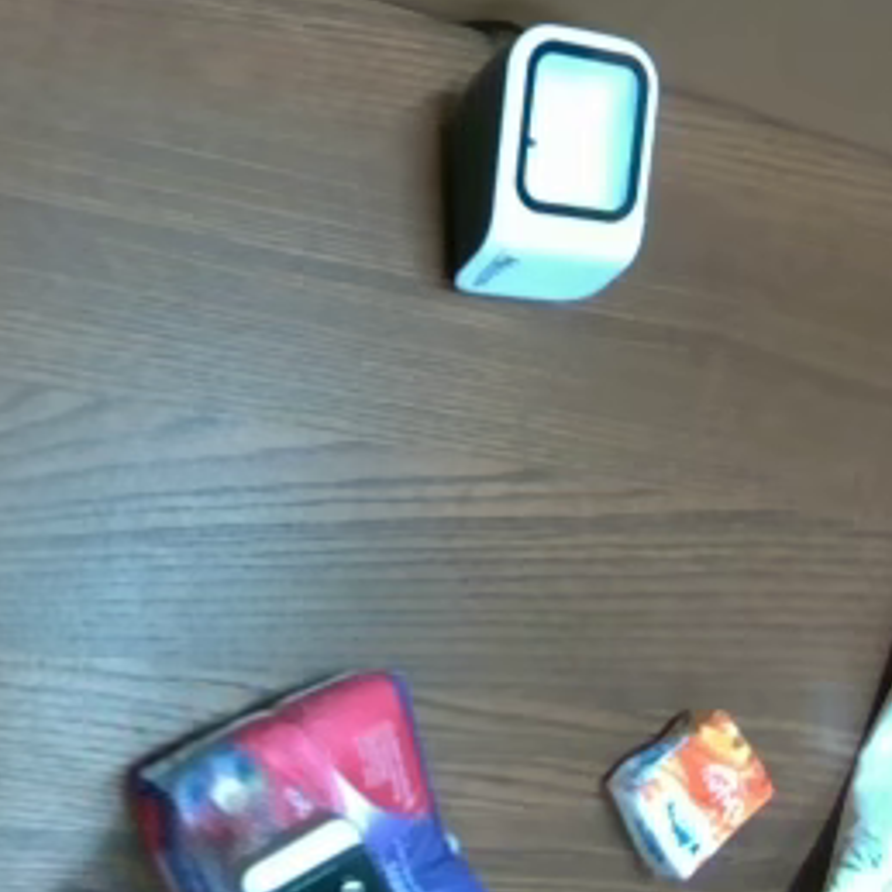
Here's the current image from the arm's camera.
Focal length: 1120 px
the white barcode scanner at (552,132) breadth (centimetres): 10.4
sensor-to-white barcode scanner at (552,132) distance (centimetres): 55.5
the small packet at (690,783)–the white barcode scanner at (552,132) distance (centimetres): 33.7
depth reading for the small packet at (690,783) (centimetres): 57.1
